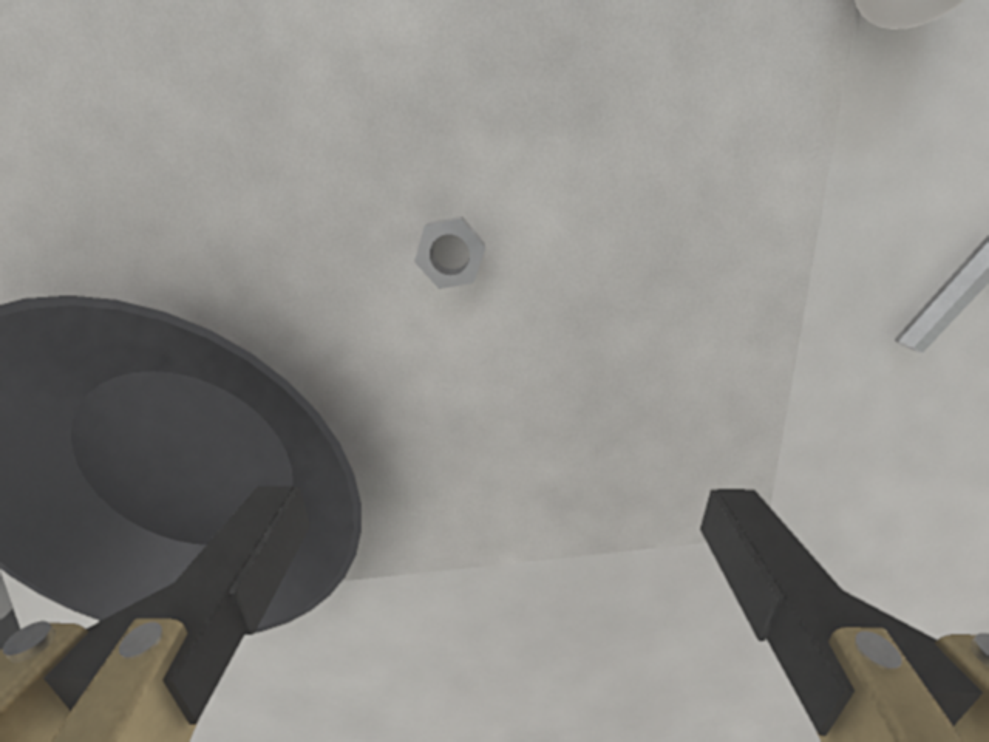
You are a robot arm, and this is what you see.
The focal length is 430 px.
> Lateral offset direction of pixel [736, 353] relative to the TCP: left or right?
I'd say right.
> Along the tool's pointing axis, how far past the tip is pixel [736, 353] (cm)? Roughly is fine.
About 8 centimeters.
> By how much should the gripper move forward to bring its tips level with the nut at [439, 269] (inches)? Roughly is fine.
About 3 inches.
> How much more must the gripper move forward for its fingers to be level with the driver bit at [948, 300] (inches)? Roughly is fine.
Roughly 3 inches.
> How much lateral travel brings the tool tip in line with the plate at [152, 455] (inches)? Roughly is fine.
Approximately 5 inches to the left.
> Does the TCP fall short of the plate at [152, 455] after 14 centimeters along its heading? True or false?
false
